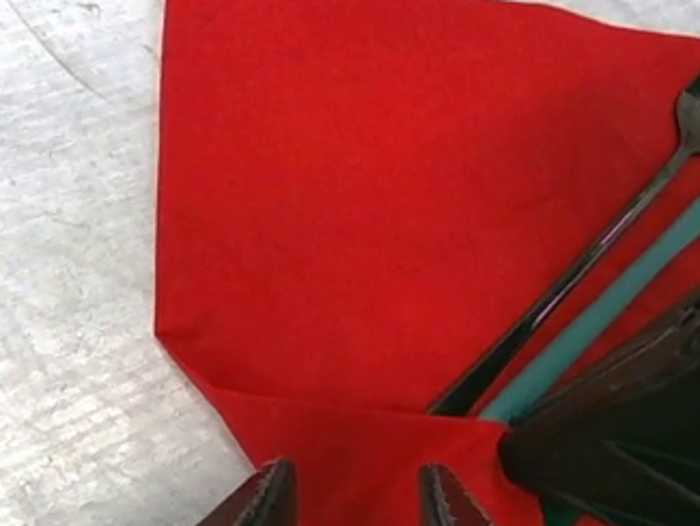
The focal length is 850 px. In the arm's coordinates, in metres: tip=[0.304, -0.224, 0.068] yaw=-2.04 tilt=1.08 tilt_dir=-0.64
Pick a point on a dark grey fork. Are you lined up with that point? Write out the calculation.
Dark grey fork: pixel (627, 225)
Spot straight below the gripper: (304, 492)
Error right in the picture ≈ 0.088 m
Error up in the picture ≈ 0.075 m
Picture right, in the arm's axes = (cos(yaw), sin(yaw)) = (cos(-2.04), sin(-2.04)) = (-0.452, -0.892)
Picture up, in the arm's axes = (-sin(yaw), cos(yaw)) = (0.892, -0.452)
Move = error right × picture right + error up × picture up = 0.088 × (-0.452, -0.892) + 0.075 × (0.892, -0.452) = (0.027, -0.112) m
Target = tip + move = (0.304, -0.224) + (0.027, -0.112) = (0.331, -0.336) m
Length of the move = √(0.027² + (-0.112)²) = 0.115 m
Lined up (within 0.02 m)? 0.115 ≥ 0.02, so no
